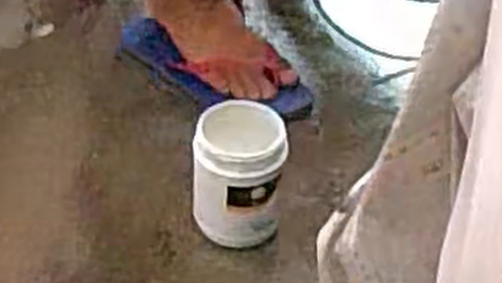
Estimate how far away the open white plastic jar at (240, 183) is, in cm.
104.4
